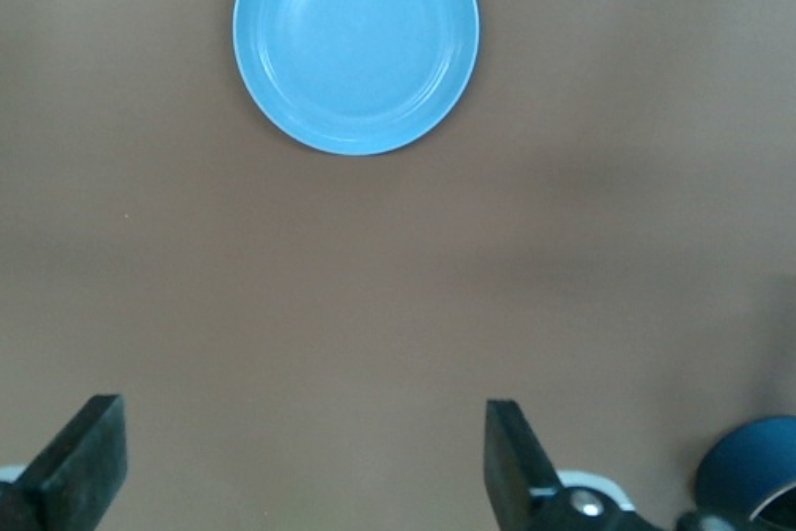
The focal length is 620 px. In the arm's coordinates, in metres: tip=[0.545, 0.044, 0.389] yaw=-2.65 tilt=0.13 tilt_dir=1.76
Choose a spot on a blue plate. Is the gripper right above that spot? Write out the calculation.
Blue plate: at (355, 7)
Spot straight below the gripper: (351, 154)
Error right in the picture ≈ 0.005 m
Error up in the picture ≈ 0.124 m
Picture right, in the arm's axes = (cos(yaw), sin(yaw)) = (cos(-2.65), sin(-2.65)) = (-0.882, -0.472)
Picture up, in the arm's axes = (-sin(yaw), cos(yaw)) = (0.472, -0.882)
Move = error right × picture right + error up × picture up = 0.005 × (-0.882, -0.472) + 0.124 × (0.472, -0.882) = (0.054, -0.112) m
Target = tip + move = (0.545, 0.044) + (0.054, -0.112) = (0.599, -0.068) m
Distance to move = √(0.054² + (-0.112)²) = 0.124 m
Lined up (within 0.02 m)? 0.124 ≥ 0.02, so no
